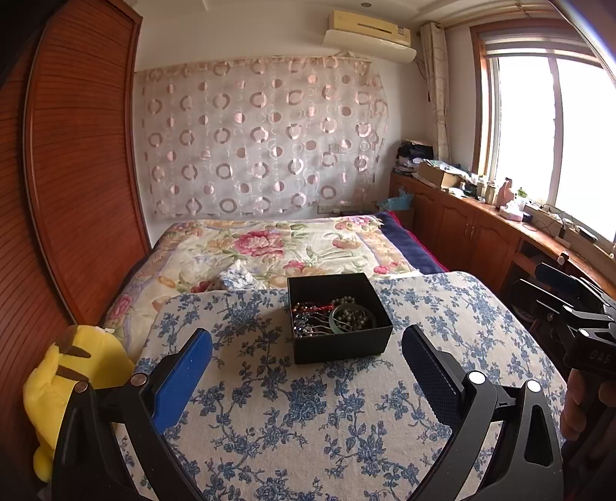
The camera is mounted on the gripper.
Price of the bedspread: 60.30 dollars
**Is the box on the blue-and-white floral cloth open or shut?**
It is open.

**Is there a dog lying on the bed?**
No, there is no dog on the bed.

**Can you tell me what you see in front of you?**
I see a bedroom with a box of beaded jewelry-like items on a floral-covered surface, a bed with a flowered spread behind it, wooden cabinets and a bright window on the right, and a yellow plush toy on the left.

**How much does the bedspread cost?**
The bedspread costs 60.30 dollars.

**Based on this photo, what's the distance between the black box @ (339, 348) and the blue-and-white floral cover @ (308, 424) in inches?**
~4.1in.

